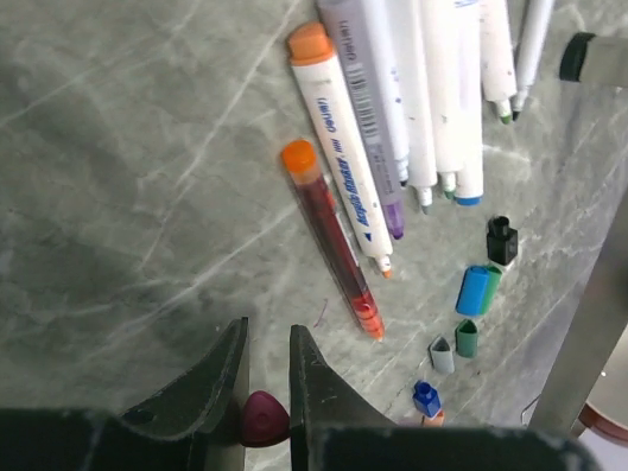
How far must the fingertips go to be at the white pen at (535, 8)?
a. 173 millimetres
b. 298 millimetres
a. 173 millimetres
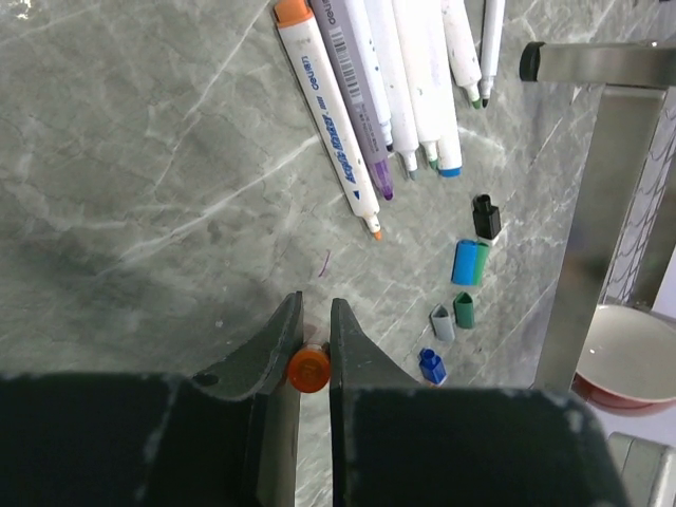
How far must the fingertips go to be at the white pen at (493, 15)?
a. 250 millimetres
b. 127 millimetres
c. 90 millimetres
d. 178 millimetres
d. 178 millimetres
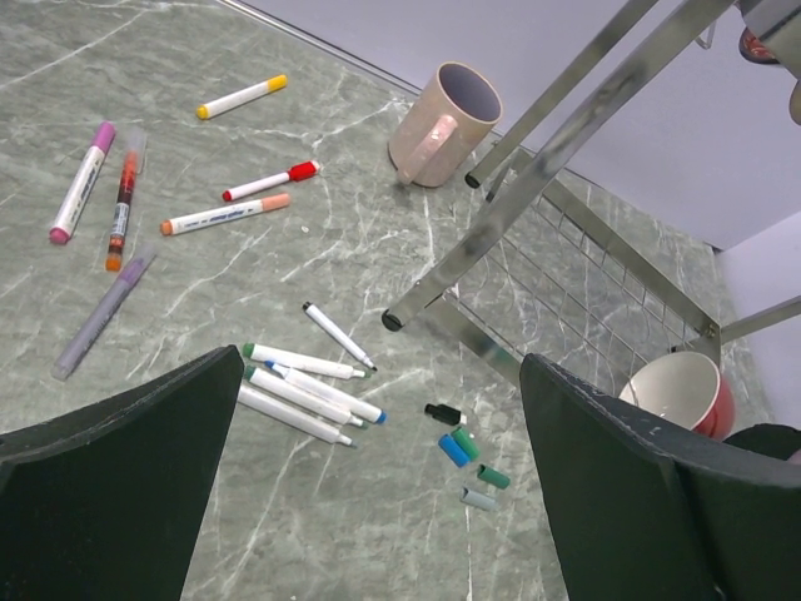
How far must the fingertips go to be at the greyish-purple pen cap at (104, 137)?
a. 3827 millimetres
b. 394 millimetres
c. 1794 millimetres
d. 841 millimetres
b. 394 millimetres
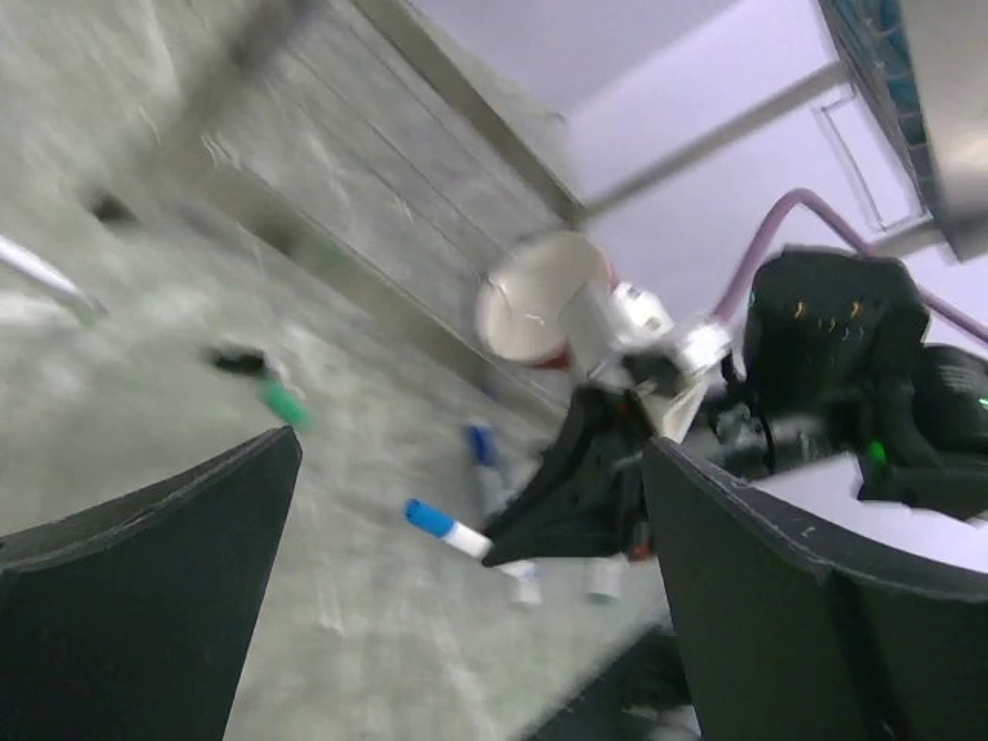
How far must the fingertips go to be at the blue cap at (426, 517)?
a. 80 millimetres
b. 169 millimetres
b. 169 millimetres
